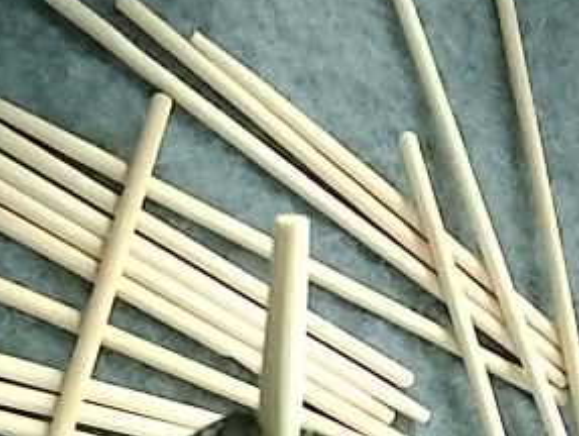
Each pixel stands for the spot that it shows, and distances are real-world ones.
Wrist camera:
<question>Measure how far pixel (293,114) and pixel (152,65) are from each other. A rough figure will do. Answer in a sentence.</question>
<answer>I'd say 4 centimeters.</answer>
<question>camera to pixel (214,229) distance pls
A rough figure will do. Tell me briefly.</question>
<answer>26 centimeters, roughly.</answer>
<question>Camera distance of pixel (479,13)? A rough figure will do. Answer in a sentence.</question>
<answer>That's 31 centimeters.</answer>
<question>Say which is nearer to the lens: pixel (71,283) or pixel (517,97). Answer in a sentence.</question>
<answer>It's pixel (71,283).</answer>
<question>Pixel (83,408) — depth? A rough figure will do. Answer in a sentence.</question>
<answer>It's roughly 23 centimeters from the lens.</answer>
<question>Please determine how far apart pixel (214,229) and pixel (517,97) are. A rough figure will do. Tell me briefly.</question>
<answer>Roughly 12 centimeters.</answer>
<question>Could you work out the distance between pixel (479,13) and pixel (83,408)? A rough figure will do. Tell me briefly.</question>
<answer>Roughly 18 centimeters in a straight line.</answer>
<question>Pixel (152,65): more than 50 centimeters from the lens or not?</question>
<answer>No</answer>
